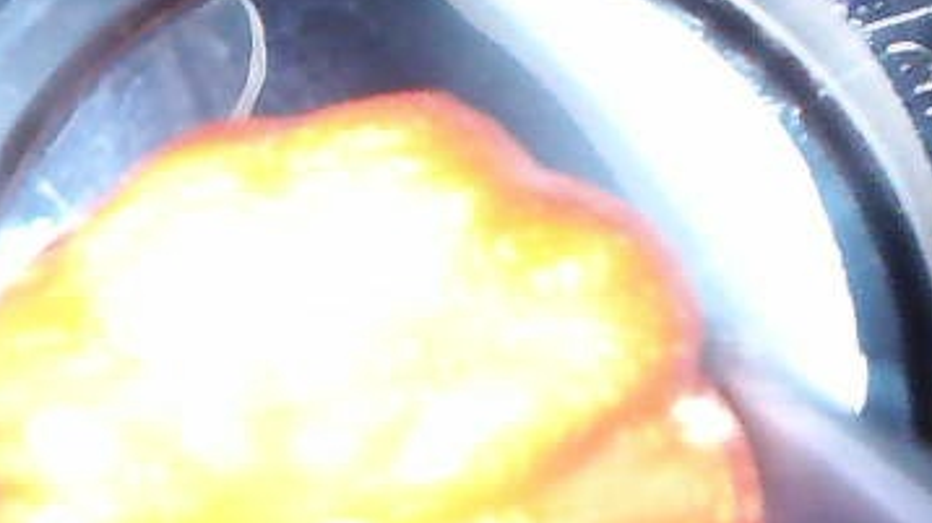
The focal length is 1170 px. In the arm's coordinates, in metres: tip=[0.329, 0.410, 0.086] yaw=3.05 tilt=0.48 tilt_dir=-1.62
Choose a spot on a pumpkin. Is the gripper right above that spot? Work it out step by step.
Pumpkin: pixel (344, 438)
Where the gripper would land: (326, 373)
Offset right in the picture ≈ 0.001 m
Offset up in the picture ≈ -0.003 m
Picture right, in the arm's axes = (cos(yaw), sin(yaw)) = (cos(3.05), sin(3.05)) = (-0.996, 0.091)
Picture up, in the arm's axes = (-sin(yaw), cos(yaw)) = (-0.091, -0.996)
Move = offset right * picture right + offset up * picture up = 0.001 * (-0.996, 0.091) + (-0.003) * (-0.091, -0.996) = (-0.001, 0.003) m
Goal = tip + move = (0.329, 0.410) + (-0.001, 0.003) = (0.328, 0.413) m
Distance to move = sqrt((-0.001)^2 + 0.003^2) = 0.003 m
Lined up (within 0.02 m)? 0.003 < 0.02, so yes
